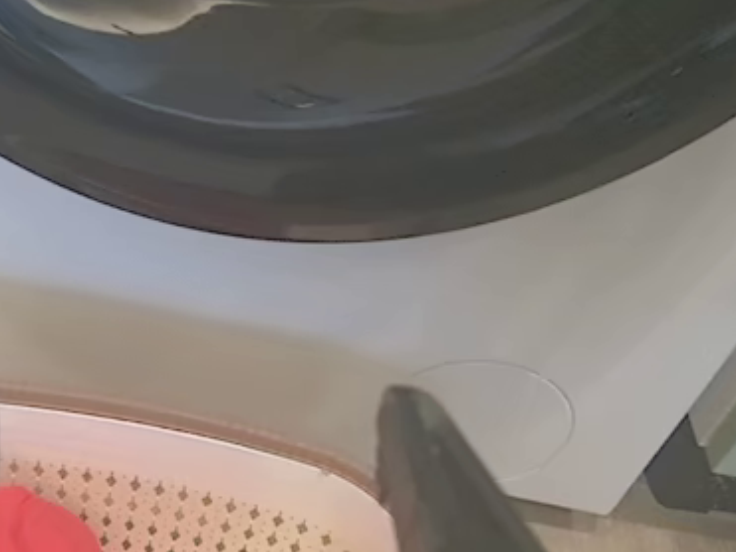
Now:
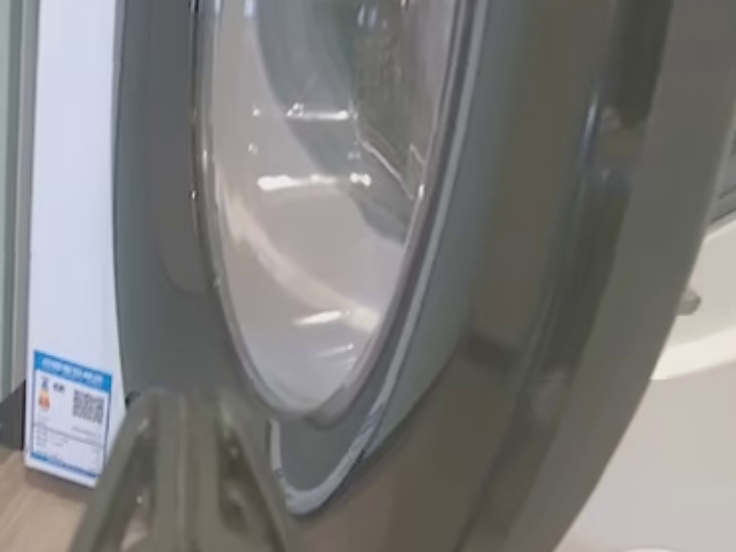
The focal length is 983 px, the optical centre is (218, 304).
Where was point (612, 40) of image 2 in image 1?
moved
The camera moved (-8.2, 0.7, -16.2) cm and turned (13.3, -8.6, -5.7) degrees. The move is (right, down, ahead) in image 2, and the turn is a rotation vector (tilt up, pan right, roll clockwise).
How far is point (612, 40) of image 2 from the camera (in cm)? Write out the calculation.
Same point in image 1: it moved, so can't triangulate
Depth ~ 13.5 cm
